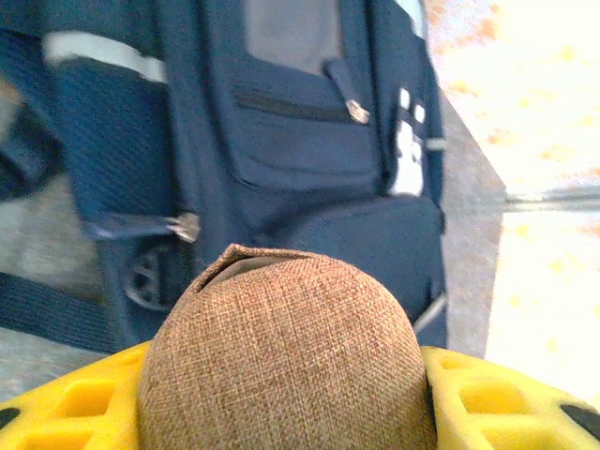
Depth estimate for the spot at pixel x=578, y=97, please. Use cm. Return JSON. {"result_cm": 48.1}
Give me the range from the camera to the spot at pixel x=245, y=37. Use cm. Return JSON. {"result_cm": 18.6}
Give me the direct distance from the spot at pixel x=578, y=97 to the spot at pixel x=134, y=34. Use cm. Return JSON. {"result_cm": 55.5}
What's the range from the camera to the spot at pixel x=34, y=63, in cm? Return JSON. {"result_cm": 16.1}
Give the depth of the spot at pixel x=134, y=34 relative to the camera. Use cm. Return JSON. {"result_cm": 16.2}
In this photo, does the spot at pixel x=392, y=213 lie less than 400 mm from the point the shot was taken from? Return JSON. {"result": true}
